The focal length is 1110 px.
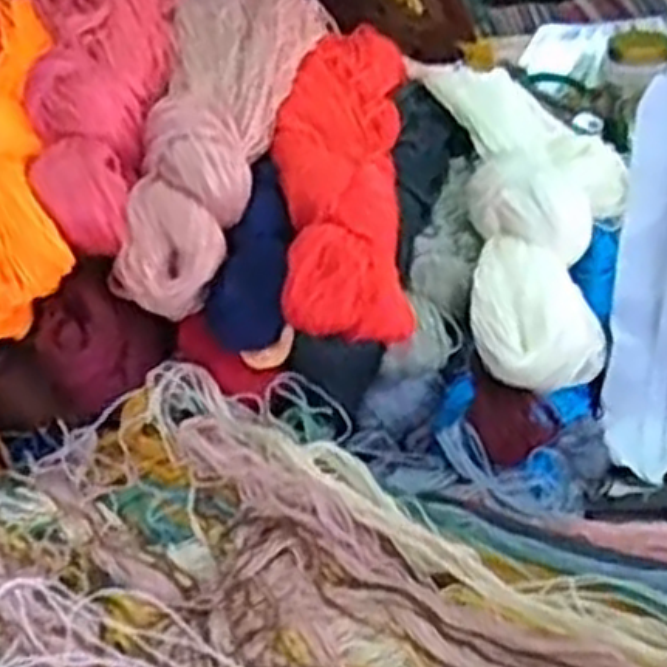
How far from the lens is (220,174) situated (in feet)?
2.158

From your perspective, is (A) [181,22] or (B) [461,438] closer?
(B) [461,438]

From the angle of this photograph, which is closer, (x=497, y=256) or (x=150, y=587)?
(x=150, y=587)

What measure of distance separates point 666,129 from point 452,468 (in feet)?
0.827

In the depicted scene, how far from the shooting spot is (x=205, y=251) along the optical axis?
26.02 inches

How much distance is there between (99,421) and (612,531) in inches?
12.54

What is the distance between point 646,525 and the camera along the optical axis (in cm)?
68.2

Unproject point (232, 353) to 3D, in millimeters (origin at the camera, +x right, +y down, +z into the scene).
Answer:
(-60, 13, 688)

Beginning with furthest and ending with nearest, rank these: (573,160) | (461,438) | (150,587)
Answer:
(573,160)
(461,438)
(150,587)

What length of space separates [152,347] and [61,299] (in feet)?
0.191

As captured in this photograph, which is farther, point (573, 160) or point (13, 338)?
point (573, 160)

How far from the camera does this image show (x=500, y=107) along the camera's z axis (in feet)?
2.619

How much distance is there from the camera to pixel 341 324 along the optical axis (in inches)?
25.81

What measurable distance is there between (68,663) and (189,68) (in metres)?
0.367

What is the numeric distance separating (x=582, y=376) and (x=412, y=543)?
182 mm

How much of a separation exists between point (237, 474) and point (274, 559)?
0.186ft

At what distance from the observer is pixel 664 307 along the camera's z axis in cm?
74.5

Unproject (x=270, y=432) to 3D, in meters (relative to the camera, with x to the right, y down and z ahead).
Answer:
(-0.037, 0.060, 0.670)

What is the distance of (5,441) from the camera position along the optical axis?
0.697 m

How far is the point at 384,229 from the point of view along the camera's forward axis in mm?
675

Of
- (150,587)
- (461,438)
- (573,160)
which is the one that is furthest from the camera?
(573,160)

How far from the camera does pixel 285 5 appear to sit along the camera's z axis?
798 mm

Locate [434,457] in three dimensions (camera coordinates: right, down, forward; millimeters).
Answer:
(64, 79, 702)
